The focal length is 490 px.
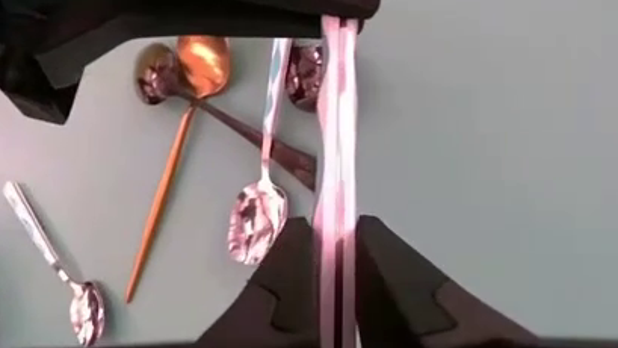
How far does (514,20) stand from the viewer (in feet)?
0.830

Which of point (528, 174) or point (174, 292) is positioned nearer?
point (528, 174)

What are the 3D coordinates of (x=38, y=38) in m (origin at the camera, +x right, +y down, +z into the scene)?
(-0.061, -0.031, 0.106)

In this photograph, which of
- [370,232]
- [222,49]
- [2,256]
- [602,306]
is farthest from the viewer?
[2,256]

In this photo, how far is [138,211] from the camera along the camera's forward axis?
0.359 metres

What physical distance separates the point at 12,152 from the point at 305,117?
0.305 metres

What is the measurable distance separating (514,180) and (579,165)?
29mm

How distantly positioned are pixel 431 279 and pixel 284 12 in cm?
6.7

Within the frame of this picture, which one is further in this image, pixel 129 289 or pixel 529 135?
pixel 129 289

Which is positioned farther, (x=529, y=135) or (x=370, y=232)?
(x=529, y=135)

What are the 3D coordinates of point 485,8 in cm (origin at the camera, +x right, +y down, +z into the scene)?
(9.3, -8.8, 26.0)

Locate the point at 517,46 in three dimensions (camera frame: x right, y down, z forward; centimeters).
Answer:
(10.6, -6.5, 25.2)

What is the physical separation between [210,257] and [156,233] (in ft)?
0.172

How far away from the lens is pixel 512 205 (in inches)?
9.70

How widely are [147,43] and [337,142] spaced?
31.2 centimetres

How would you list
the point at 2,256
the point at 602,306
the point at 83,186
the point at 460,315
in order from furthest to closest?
the point at 2,256 > the point at 83,186 > the point at 602,306 > the point at 460,315

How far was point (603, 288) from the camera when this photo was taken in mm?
227

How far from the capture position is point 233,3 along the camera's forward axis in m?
0.107

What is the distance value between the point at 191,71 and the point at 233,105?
0.121 feet

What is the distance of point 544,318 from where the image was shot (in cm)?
23.6

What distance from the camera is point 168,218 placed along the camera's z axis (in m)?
0.345

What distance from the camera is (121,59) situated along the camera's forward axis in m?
0.381

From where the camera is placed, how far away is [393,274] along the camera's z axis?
0.076m
